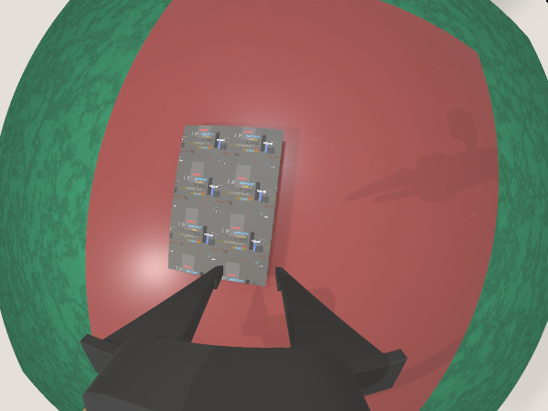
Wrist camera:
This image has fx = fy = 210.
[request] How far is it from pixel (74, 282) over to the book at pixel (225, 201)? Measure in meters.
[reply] 1.768 meters.
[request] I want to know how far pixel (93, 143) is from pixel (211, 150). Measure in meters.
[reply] 1.472 meters.
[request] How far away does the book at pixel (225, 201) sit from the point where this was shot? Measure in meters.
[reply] 0.259 meters.
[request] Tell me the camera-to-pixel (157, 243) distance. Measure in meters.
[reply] 0.289 meters.
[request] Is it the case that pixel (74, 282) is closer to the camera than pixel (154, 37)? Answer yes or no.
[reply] No.
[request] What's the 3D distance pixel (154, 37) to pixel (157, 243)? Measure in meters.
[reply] 0.414 meters.
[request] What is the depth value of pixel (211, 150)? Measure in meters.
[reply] 0.262 meters.
